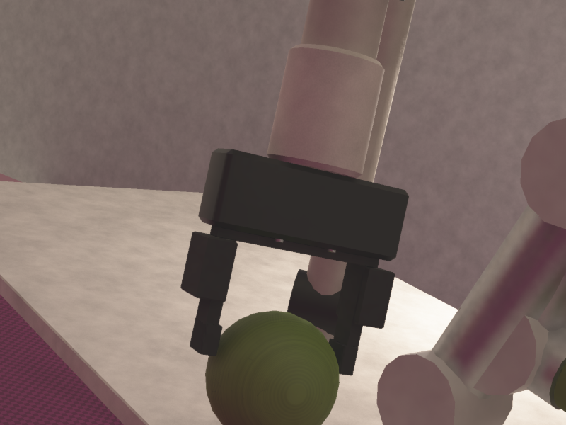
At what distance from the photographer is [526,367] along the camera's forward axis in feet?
2.82

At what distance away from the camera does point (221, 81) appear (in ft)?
14.95

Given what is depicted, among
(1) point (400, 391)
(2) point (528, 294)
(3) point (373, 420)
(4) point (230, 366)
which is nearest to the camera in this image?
(4) point (230, 366)

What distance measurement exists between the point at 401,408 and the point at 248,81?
3647 millimetres

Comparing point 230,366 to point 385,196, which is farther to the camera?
point 385,196

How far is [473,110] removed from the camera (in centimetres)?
386.2

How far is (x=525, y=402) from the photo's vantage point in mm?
1382

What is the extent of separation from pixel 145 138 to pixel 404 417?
4.05 m

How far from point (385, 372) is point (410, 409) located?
0.149ft

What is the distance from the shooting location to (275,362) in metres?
0.51

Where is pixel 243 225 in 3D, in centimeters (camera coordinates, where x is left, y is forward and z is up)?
(2.2, 51.9, -0.7)

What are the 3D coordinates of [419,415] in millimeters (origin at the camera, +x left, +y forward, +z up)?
(-133, 910, -198)

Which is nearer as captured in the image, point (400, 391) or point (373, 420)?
point (400, 391)

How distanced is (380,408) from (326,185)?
46.6 cm

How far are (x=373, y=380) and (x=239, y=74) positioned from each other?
10.826ft

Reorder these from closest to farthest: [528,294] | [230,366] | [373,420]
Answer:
[230,366] → [528,294] → [373,420]

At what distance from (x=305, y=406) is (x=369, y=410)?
0.74 metres

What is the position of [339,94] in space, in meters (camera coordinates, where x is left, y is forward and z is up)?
(-0.032, 0.521, 0.066)

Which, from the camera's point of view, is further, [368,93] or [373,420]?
[373,420]

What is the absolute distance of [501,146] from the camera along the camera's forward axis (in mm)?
3808

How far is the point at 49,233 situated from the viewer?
67.45 inches

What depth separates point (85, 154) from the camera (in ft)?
16.69

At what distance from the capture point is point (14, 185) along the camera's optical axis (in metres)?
2.00
